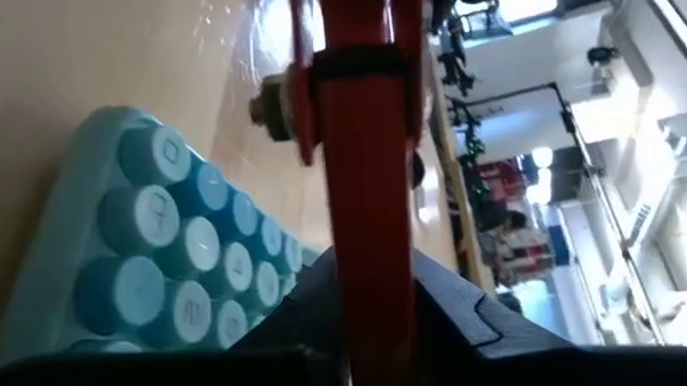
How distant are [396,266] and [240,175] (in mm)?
172

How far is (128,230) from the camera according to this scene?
4.25 inches

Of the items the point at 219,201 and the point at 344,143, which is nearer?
the point at 344,143

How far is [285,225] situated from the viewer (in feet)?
0.871

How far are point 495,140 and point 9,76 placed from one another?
4.954 m

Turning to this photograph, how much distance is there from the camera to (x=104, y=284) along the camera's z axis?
0.098 metres

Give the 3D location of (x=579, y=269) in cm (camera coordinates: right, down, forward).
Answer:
(259.1, 84.1, 471.9)

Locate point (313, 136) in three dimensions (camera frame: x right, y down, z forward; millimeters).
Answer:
(-5, -9, 66)

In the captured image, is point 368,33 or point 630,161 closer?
point 368,33

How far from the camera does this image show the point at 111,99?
15.1 centimetres

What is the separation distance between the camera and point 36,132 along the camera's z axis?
0.120 meters

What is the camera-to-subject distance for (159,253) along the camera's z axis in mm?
123

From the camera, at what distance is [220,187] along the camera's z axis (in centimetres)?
14.8

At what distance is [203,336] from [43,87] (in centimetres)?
8.7

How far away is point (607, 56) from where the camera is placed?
4.678 meters

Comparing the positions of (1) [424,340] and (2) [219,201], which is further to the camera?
(2) [219,201]

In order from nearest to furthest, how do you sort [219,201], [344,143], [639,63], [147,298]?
[344,143]
[147,298]
[219,201]
[639,63]

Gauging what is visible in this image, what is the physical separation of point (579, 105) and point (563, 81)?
1.240 ft

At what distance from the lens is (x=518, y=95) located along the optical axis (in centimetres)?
459.8

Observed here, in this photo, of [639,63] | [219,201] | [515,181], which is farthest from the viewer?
[639,63]

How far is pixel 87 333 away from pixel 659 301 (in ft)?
18.624

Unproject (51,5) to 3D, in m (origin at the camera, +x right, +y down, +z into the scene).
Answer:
(-0.092, -0.059, 0.134)

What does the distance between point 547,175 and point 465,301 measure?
5221 mm
